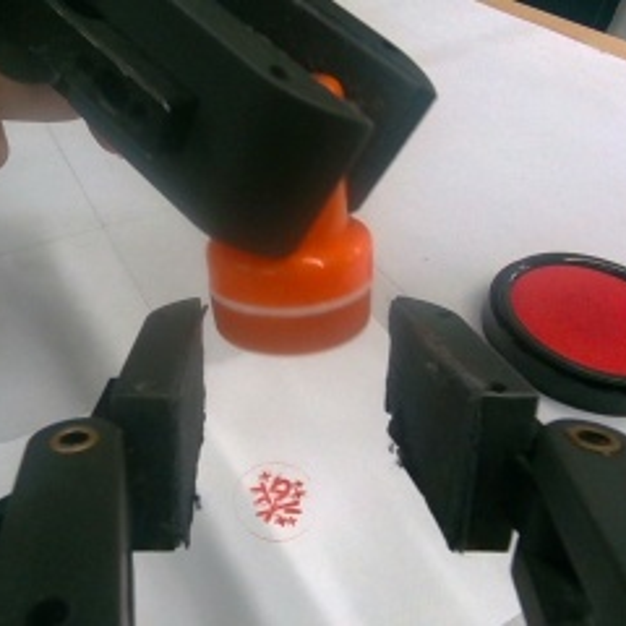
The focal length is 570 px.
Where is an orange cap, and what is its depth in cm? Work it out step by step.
Location: (290, 301)
Endpoints: (217, 319), (371, 249)
Apparent size = √((371 − 217)² + (319 − 249)²) = 169 px
Physical size ≈ 2.6 cm
Distance from the camera = focal length × physical size / apparent size = 570 × 2.6 / 169 = 8.8 cm
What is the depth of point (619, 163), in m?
0.29
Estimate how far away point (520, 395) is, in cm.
6.7
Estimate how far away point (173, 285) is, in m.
0.22
